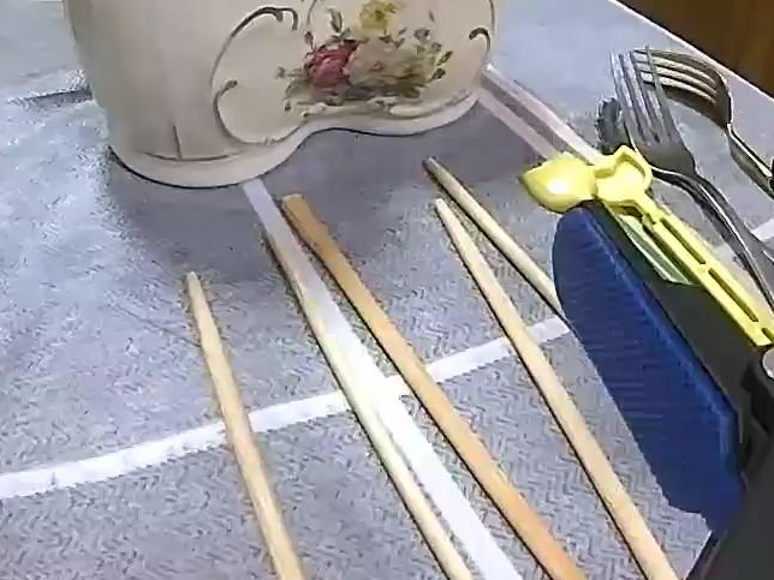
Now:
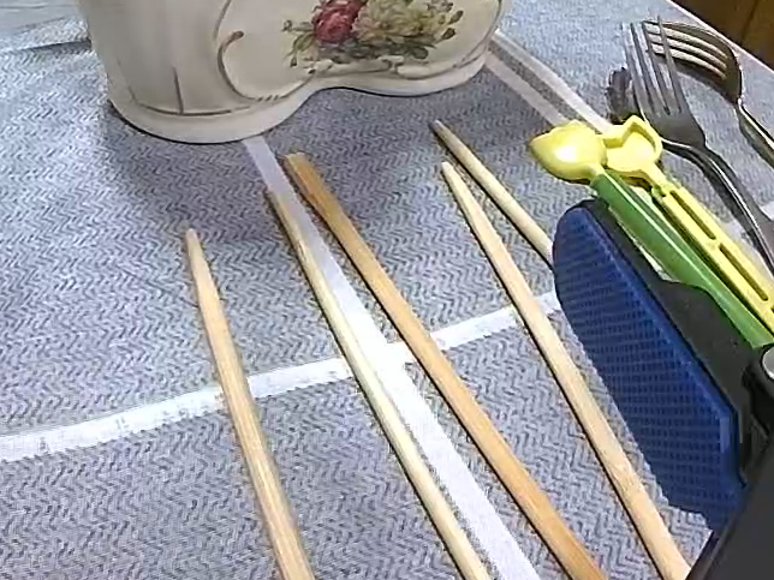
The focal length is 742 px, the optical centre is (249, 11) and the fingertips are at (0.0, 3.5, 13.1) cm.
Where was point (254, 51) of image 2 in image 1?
[248, 98]
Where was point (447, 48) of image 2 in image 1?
[438, 87]
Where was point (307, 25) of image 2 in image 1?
[299, 71]
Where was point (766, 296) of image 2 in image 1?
[756, 317]
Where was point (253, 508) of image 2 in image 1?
[256, 536]
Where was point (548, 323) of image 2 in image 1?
[540, 353]
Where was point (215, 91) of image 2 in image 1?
[213, 138]
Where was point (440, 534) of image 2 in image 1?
[437, 558]
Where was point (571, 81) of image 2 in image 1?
[562, 113]
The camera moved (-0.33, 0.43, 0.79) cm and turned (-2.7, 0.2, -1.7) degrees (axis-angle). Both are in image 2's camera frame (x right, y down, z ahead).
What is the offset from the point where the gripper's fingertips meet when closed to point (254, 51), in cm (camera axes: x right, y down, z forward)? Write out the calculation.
Match in image 1: (248, 98)
Lens distortion: too large to triangulate
Estimated depth ≈ 23.9 cm
Right of the camera = (x − centre x) × depth / focal length = (254 − 249) × 23.9 / 742 = 0.2 cm
Down from the camera = (y − centre y) × depth / focal length = (51 − 11) × 23.9 / 742 = 1.3 cm
Offset = (right, down, depth) − fingertips = (0.2, 1.3, 23.9) − (0.0, 3.5, 13.1) = (0.2, -2.2, 10.8) cm
Between the fingers? no
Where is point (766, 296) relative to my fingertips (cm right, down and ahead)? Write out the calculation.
Match in image 1: (756, 317)
Lens distortion: too large to triangulate
Estimated depth ≈ 17.0 cm
Right of the camera ≈ 15.5 cm
Down from the camera ≈ 8.5 cm
Offset = (right, down, depth) − fingertips = (15.5, 8.5, 17.0) − (0.0, 3.5, 13.1) = (15.5, 5.0, 3.9) cm
Between the fingers? no
